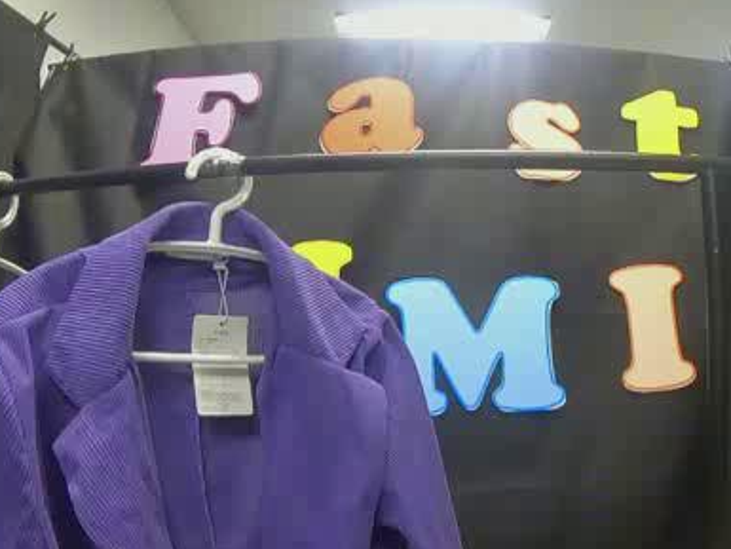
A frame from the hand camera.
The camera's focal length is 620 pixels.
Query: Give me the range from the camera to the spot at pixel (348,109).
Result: Approximately 132 cm.
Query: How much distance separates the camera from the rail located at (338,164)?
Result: Approximately 50 cm.
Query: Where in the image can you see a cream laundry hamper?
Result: Not in view.
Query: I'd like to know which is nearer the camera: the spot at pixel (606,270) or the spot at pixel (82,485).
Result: The spot at pixel (82,485).
